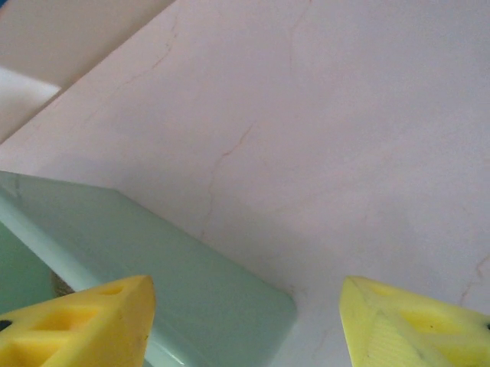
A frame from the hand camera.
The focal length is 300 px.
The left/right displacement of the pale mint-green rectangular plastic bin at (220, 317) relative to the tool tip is 0.7 inches left.
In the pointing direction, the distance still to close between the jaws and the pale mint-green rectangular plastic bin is 2.6 inches.
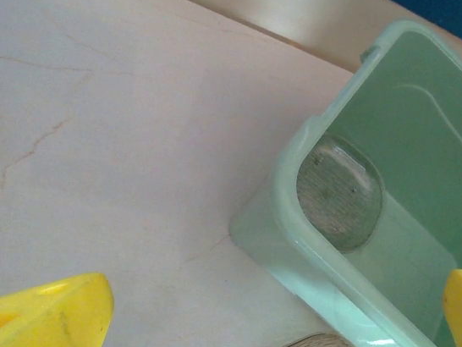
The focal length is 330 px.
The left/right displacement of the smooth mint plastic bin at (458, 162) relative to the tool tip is 8.6 inches right.
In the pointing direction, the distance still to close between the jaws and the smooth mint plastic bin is 11.3 inches.
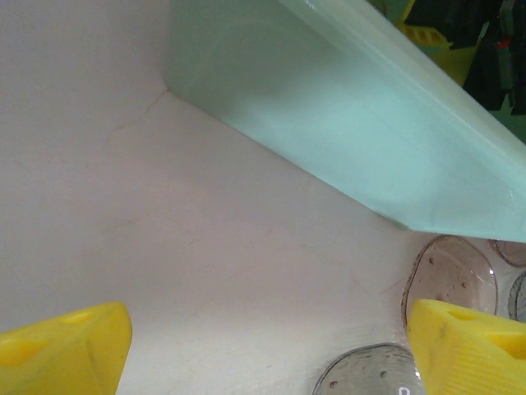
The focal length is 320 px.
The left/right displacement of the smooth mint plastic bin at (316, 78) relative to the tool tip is 0.9 inches right.
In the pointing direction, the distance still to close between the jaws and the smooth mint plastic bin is 3.4 inches.
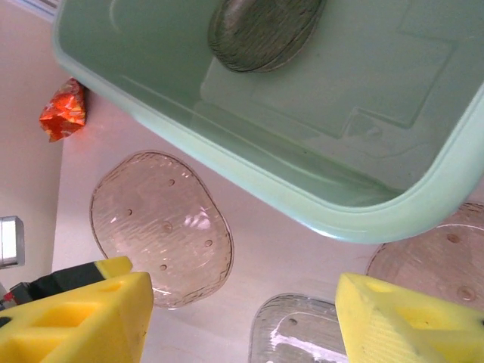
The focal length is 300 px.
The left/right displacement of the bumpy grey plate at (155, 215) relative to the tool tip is 5.4 inches left.
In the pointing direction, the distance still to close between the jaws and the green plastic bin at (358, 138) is 8.7 inches.
